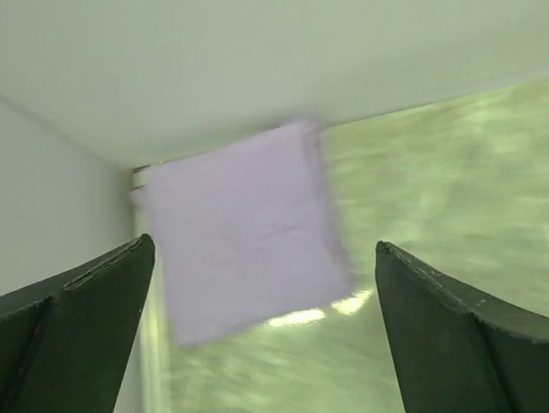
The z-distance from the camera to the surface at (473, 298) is 3.5 inches.
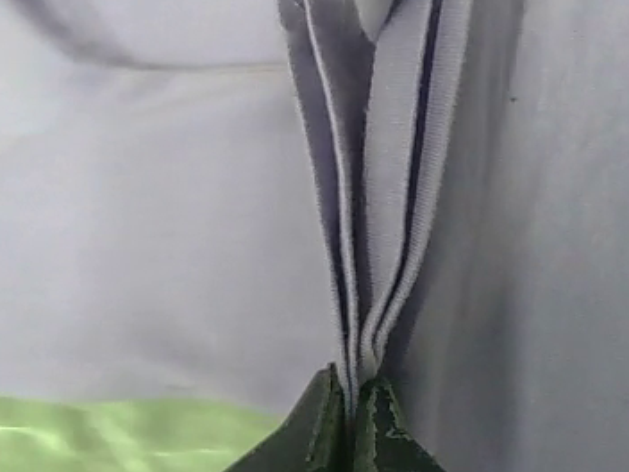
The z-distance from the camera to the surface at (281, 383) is 9.1 inches.
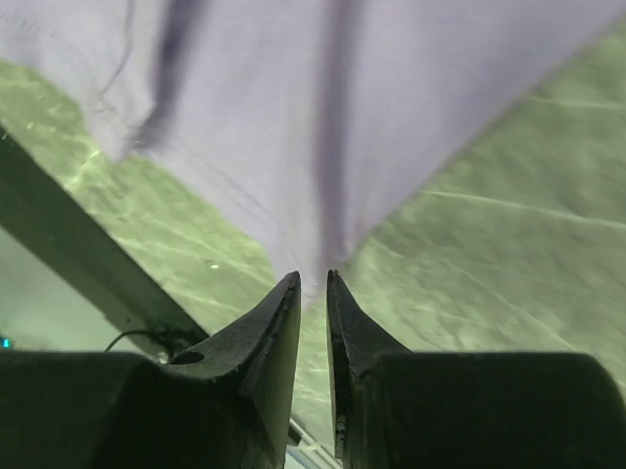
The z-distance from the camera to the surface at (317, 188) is 6.7 inches.
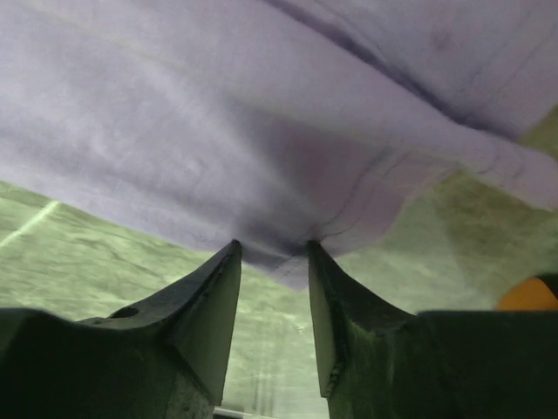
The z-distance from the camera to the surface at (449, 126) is 3.7 inches.
